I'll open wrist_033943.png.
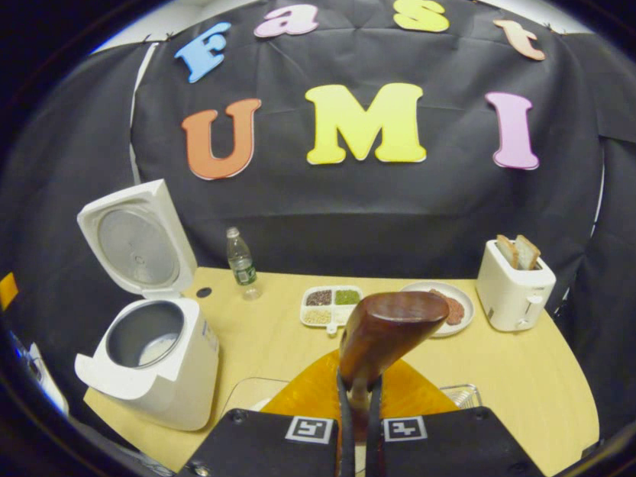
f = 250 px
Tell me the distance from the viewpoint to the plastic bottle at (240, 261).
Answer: Looks like 63.1 centimetres.
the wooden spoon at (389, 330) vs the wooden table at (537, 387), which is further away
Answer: The wooden table is further.
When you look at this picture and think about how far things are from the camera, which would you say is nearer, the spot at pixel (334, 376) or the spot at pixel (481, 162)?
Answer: That's the spot at pixel (334, 376).
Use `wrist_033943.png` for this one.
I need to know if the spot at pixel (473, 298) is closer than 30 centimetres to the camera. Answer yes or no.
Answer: no
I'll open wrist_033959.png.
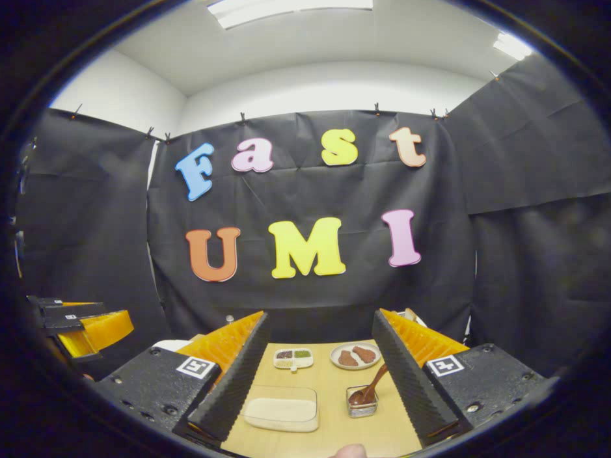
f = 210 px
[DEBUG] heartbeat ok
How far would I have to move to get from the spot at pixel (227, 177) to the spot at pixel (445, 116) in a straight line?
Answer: About 155.9 centimetres.
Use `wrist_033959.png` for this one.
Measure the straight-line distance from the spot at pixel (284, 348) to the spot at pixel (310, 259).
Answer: Around 51.6 centimetres.
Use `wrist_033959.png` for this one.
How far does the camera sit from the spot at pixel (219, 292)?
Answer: 101.8 centimetres, roughly.
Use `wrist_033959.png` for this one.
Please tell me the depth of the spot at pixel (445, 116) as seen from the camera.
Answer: The spot at pixel (445, 116) sits about 103.6 centimetres away.
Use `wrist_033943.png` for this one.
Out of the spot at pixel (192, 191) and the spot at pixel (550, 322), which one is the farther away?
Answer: It's the spot at pixel (192, 191).
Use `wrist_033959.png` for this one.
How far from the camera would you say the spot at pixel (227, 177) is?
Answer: Somewhere near 109.2 centimetres.
